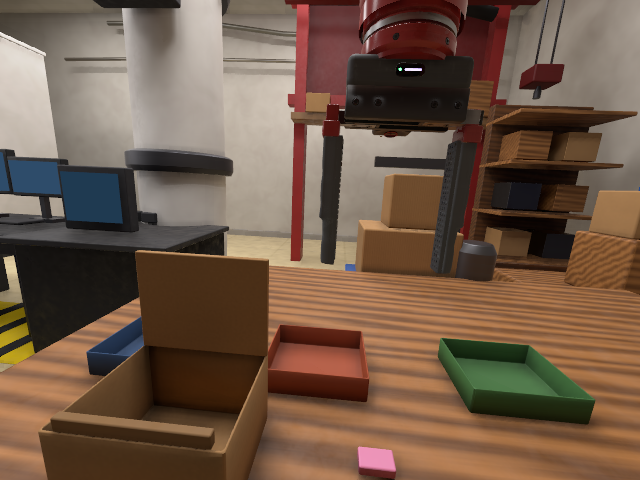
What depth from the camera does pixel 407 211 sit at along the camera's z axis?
1251mm

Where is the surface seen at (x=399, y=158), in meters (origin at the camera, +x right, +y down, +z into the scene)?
(0.481, -0.493, 1.574)

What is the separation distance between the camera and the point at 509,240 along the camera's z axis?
276.2 centimetres

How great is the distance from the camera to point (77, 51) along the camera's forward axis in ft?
17.991

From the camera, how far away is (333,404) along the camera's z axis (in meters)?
0.467

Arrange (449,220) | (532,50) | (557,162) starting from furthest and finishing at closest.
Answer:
(532,50) → (557,162) → (449,220)

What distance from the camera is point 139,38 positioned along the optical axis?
1819 mm

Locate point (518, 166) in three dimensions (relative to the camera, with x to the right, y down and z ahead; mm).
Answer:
(2072, -767, 2718)

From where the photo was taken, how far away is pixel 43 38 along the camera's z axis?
215.91 inches

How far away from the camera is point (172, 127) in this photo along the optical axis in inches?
76.32

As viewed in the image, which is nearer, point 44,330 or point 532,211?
point 44,330

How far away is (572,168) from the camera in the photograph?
104.88 inches

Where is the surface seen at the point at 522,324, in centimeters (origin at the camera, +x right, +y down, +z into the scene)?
(61.7, 25.7, 79.3)

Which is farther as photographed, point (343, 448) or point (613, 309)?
point (613, 309)

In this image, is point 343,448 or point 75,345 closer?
point 343,448

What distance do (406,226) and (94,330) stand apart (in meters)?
1.197

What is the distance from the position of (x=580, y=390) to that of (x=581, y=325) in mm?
482

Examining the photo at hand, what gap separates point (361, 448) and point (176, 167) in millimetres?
2107

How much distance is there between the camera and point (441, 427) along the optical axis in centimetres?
43.1

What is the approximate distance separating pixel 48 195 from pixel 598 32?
245.86 inches

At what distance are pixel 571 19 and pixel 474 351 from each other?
5.652 metres

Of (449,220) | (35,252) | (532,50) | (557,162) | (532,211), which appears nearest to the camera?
(449,220)

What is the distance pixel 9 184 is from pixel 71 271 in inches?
54.15
